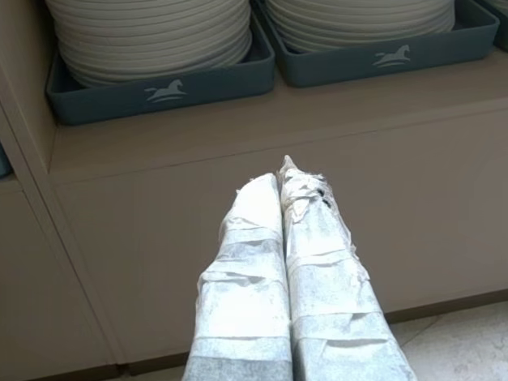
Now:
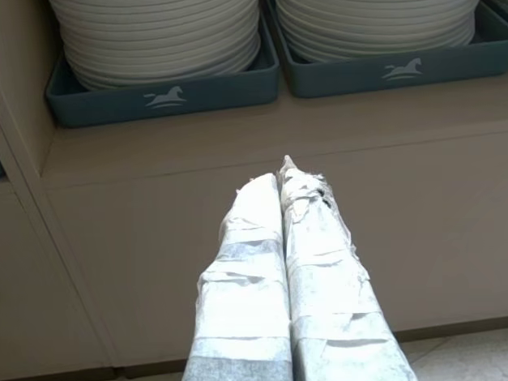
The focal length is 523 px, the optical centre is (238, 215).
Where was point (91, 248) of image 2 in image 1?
[97, 243]
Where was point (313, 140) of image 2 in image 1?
[309, 127]
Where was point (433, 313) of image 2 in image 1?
[426, 291]
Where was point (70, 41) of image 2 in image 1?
[69, 39]
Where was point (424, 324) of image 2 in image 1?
[416, 303]
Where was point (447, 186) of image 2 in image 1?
[438, 166]
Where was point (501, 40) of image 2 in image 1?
[481, 25]
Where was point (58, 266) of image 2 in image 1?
[64, 262]
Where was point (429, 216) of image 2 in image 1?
[421, 195]
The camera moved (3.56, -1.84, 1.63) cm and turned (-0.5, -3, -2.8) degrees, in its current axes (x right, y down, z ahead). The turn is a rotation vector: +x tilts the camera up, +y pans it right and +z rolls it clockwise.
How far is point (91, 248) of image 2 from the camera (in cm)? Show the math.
Same point in image 1: (97, 243)
Lens distortion: small
Corrected for the turn = (97, 243) rotated by (0.5, 3, 2.8) degrees = (125, 232)
Shift in x = 125 − 91 = 34 px
Pixels from centre = 125 − 238 = -113 px
Depth = (focal length × move right − pixels from centre × move ahead) / shift = (523 × 3.56 − (-113) × 1.63) / 34 = (1861.88 − (-184.19)) / 34 = 2046.07 / 34 = 60.2 cm
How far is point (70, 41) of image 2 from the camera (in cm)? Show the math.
Same point in image 1: (69, 39)
Lens distortion: small
Corrected for the turn = (69, 39) rotated by (0.5, 3, 2.8) degrees = (107, 29)
Shift in x = 107 − 70 = 37 px
Pixels from centre = 107 − 238 = -131 px
Depth = (focal length × move right − pixels from centre × move ahead) / shift = (523 × 3.56 − (-131) × 1.63) / 37 = (1861.88 − (-213.53)) / 37 = 2075.41 / 37 = 56.1 cm
